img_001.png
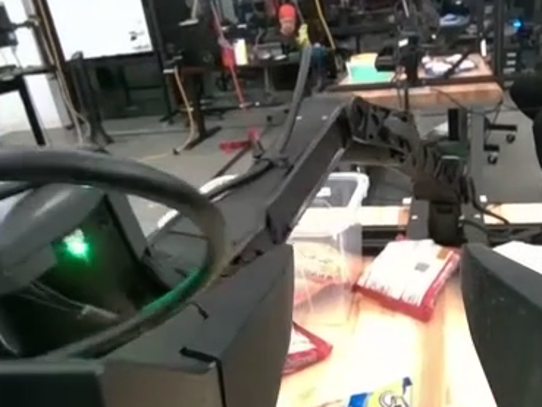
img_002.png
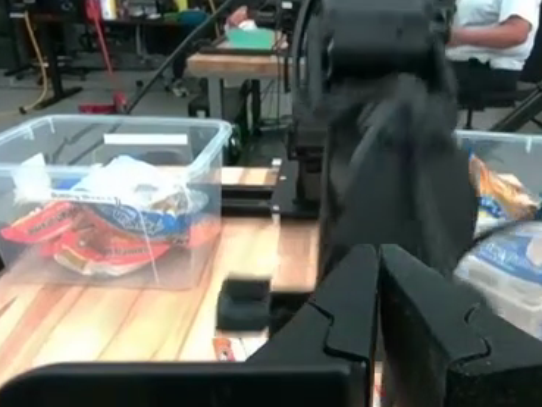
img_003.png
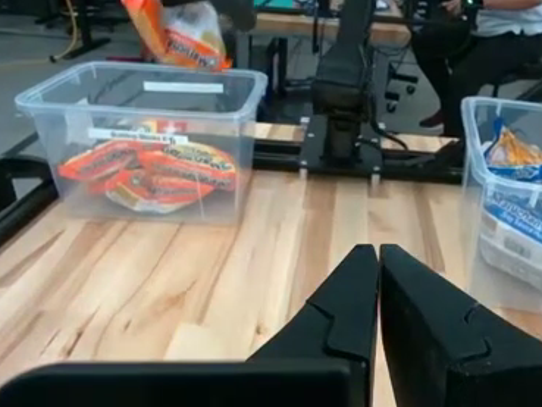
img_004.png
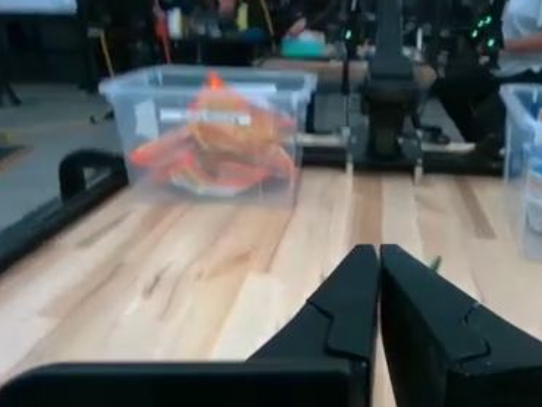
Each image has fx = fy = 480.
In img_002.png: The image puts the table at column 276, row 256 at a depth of 23.9 inches.
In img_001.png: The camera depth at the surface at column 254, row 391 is 3.0 inches.
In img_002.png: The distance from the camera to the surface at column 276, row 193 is 27.9 inches.
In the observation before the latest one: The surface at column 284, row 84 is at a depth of 120.2 inches.
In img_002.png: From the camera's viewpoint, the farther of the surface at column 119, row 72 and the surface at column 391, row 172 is the surface at column 119, row 72.
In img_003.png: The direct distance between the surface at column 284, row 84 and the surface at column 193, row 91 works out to 97.6 inches.
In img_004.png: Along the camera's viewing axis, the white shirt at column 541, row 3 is 72.5 inches out.
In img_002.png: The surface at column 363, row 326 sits 2.6 inches from the camera.
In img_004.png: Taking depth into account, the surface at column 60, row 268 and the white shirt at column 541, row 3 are 83.1 inches apart.
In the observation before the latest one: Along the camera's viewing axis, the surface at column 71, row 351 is 17.0 inches out.
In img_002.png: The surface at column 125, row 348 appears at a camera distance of 18.6 inches.
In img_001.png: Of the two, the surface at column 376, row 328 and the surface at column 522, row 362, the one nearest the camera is the surface at column 522, row 362.
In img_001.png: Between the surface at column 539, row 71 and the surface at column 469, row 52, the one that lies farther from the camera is the surface at column 469, row 52.
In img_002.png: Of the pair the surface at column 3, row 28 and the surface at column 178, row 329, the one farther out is the surface at column 3, row 28.
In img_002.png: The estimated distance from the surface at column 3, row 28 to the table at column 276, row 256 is 208.7 inches.
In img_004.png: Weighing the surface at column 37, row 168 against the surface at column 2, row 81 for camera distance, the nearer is the surface at column 37, row 168.
